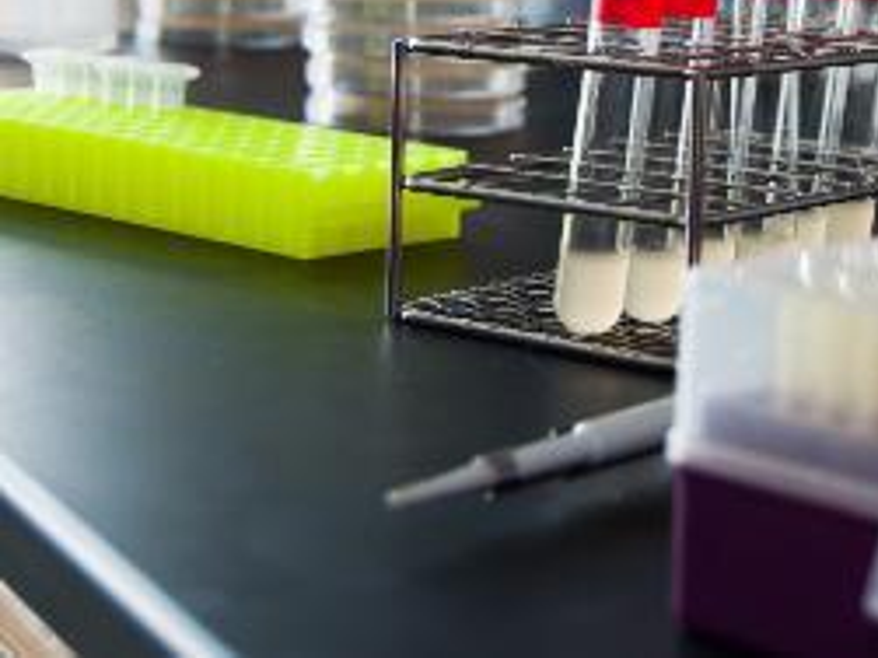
Going straight from the test tube at (x=624, y=12) to the plastic pipette on bench at (x=550, y=456) covers 0.148 meters.
